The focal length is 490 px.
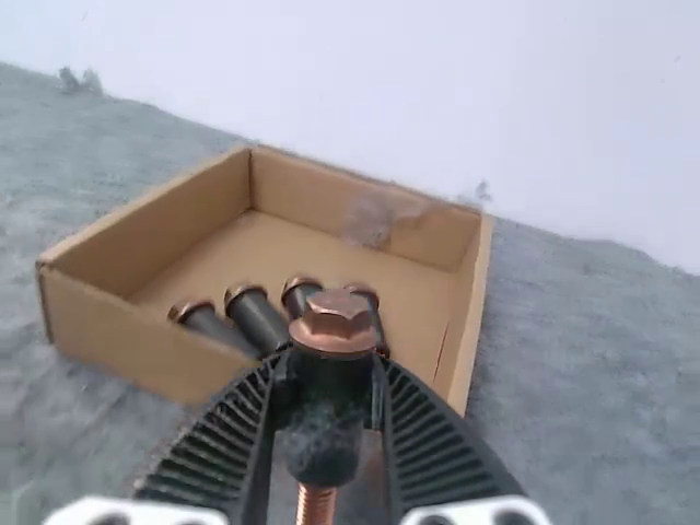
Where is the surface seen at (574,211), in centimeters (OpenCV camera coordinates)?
(16.6, -4.0, 38.3)

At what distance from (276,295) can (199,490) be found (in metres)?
0.169

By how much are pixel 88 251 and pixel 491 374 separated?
0.588ft

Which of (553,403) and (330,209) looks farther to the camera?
(330,209)

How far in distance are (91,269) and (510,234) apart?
0.279 m

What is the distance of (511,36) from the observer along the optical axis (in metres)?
0.338

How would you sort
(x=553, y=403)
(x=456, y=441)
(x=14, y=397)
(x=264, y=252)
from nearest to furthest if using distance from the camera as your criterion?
(x=456, y=441)
(x=14, y=397)
(x=553, y=403)
(x=264, y=252)

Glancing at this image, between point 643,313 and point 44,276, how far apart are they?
0.316 m

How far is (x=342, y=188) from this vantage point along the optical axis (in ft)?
0.944

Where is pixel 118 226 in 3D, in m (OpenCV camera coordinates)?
(-0.100, -0.015, 0.204)

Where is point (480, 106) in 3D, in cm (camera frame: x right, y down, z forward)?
(8.8, -11.5, 36.4)

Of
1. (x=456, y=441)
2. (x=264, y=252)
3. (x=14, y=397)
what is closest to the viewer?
(x=456, y=441)

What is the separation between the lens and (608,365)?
0.833 feet

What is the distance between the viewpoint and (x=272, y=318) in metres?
0.206

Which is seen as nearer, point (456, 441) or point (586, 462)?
point (456, 441)

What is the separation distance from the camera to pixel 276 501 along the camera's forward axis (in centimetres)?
15.7

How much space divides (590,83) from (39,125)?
39.0cm

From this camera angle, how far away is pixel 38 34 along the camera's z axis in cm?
42.7

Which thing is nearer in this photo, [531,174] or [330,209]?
[330,209]

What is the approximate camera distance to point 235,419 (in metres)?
0.097

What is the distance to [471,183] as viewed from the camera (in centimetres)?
39.2

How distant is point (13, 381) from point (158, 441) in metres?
0.060

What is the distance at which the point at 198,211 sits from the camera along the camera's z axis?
261mm
